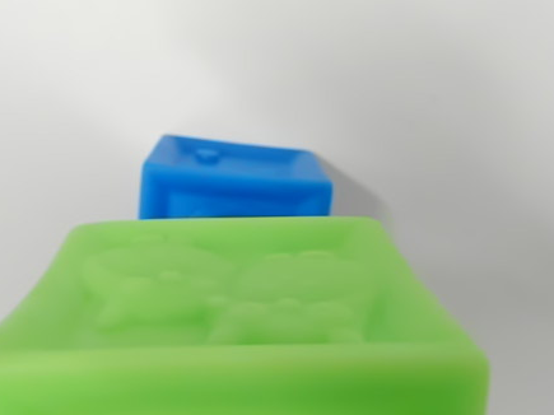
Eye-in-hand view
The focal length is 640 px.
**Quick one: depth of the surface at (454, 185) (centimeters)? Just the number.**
23.6

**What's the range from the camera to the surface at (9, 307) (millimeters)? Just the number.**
237

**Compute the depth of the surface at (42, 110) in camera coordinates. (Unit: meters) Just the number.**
0.222

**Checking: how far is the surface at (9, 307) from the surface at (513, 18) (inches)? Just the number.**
8.1

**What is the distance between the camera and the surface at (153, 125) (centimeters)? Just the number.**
22.5

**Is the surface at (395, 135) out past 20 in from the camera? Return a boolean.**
False

